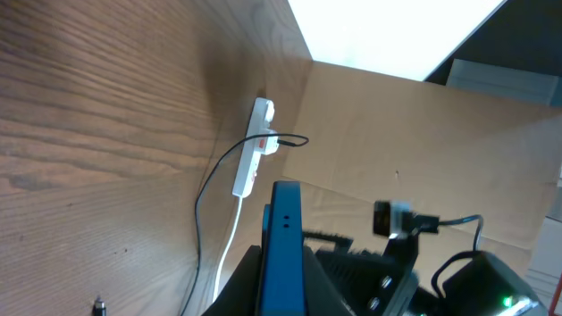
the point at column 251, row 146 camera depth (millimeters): 578
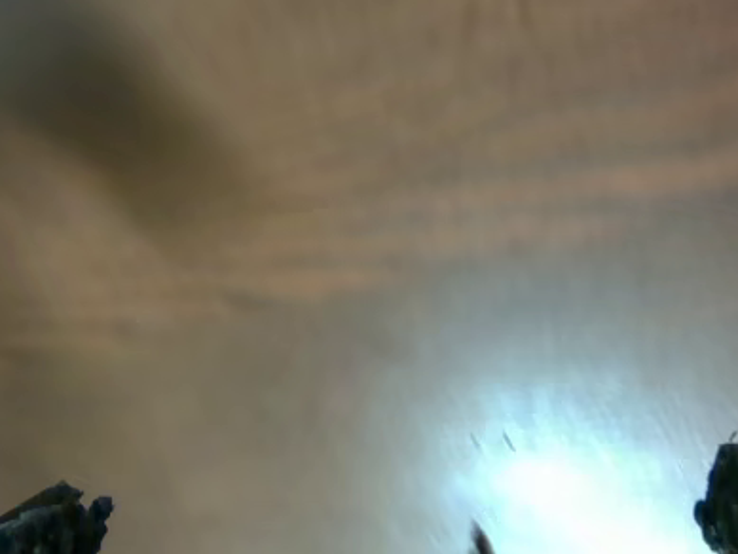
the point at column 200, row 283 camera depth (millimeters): 326
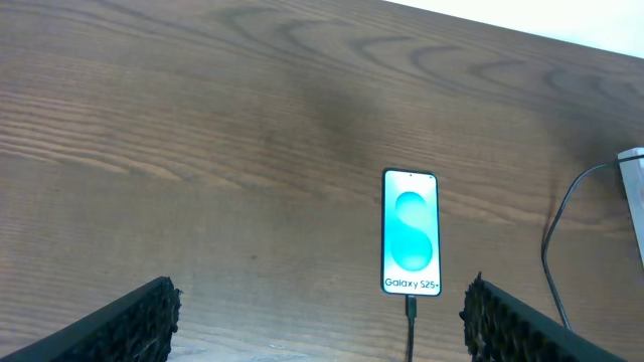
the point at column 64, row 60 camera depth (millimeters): 410
